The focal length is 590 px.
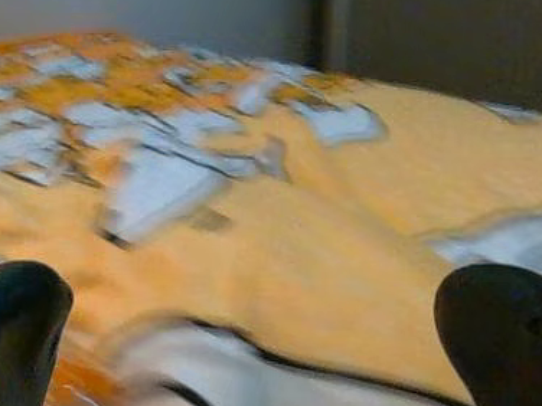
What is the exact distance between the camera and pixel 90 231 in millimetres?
368

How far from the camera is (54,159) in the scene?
59.5 centimetres

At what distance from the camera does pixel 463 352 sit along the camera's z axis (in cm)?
10.1

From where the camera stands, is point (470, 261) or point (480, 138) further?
point (480, 138)

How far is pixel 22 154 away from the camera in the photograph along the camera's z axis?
0.611 m

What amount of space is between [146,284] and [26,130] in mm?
471

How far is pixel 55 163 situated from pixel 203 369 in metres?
0.395

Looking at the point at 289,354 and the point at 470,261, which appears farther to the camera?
the point at 470,261

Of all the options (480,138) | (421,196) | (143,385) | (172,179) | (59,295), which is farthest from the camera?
(480,138)

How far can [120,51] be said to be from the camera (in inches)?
42.73

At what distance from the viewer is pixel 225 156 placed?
22.41 inches

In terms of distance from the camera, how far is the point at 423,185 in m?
0.514

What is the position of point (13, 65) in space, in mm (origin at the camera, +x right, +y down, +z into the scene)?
(-461, -247, 1027)

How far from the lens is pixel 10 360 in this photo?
0.245ft

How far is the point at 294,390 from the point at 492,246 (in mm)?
224

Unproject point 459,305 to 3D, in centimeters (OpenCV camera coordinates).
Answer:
(3.1, 1.7, 10.1)

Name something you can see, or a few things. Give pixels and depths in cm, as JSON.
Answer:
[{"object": "yellow blanket", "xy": [326, 256], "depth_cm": 31.7}]

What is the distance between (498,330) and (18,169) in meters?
0.562
